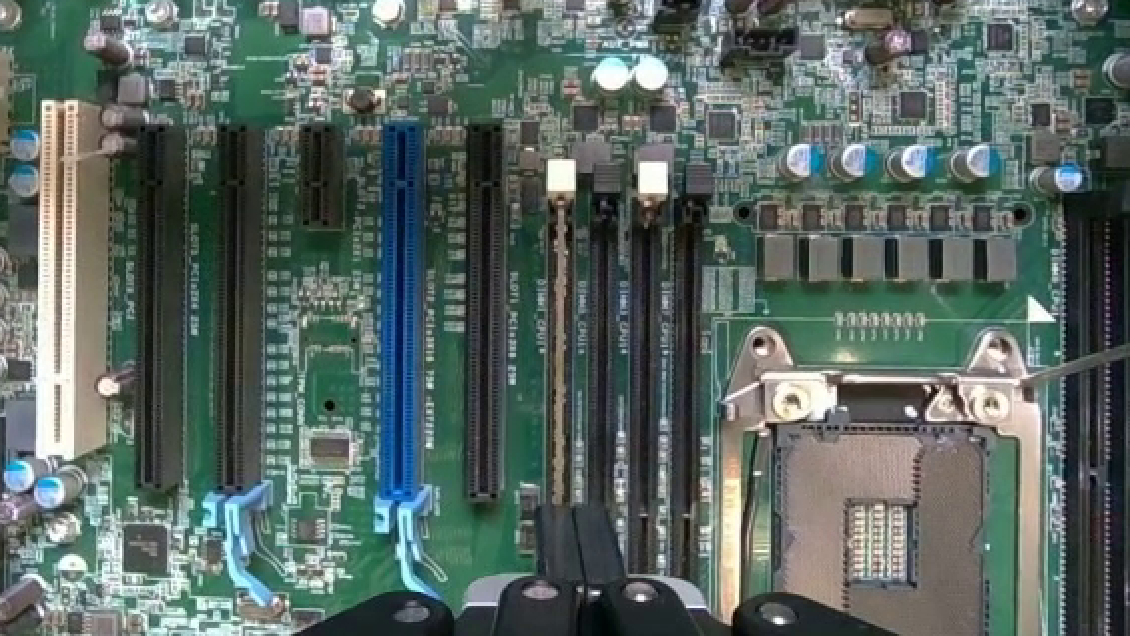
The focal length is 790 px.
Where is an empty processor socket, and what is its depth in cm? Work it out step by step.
Location: (873, 505)
Endpoints: (780, 539), (982, 542)
Size in the image = sqrt((982 - 780)**2 + (542 - 539)**2) = 202 px
True size ~ 4.8 cm
Depth = focal length * true size / size in the image = 790 * 4.8 / 202 = 18.8 cm
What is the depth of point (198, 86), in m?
0.200
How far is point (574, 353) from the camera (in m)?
0.193
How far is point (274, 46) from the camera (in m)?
0.199
